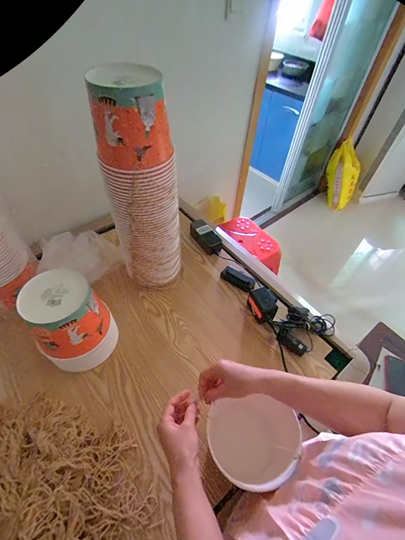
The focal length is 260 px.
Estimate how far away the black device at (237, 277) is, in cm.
81.3
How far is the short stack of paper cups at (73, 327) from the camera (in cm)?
57.4
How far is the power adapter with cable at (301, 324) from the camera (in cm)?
71.6
